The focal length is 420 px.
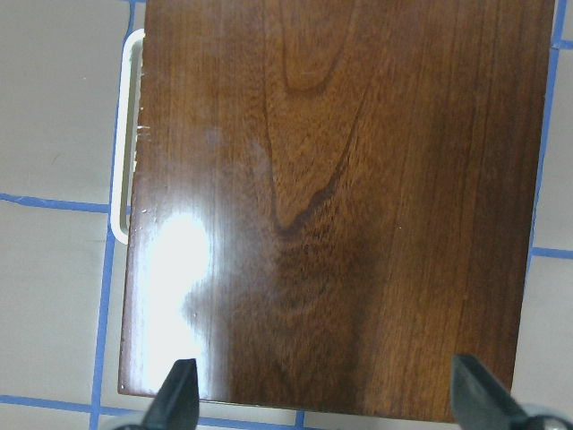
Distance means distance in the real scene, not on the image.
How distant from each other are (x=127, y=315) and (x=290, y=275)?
0.11 m

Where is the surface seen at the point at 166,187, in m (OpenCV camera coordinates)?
(-0.080, -0.017, 0.264)

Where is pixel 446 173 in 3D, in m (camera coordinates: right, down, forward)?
(0.096, -0.026, 0.263)

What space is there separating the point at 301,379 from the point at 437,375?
0.09 meters

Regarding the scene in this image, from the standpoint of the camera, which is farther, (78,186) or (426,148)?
(78,186)

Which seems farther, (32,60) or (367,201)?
(32,60)

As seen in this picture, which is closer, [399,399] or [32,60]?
[399,399]

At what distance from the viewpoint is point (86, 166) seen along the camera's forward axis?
0.48 meters

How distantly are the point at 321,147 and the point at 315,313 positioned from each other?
10.6cm

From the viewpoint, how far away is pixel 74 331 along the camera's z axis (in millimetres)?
499

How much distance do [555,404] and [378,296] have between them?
0.41m

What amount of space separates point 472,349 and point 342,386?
0.09 meters

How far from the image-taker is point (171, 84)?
26.0cm

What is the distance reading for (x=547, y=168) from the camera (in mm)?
484

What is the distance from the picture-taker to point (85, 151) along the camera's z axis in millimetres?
479

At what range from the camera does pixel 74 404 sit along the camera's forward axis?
507 millimetres

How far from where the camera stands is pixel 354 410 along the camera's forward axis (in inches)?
10.71

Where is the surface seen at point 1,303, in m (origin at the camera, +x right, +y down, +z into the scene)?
(-0.347, 0.105, 0.495)

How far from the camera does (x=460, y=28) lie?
0.847 feet

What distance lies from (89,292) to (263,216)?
0.33 meters

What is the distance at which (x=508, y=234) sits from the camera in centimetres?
26.6
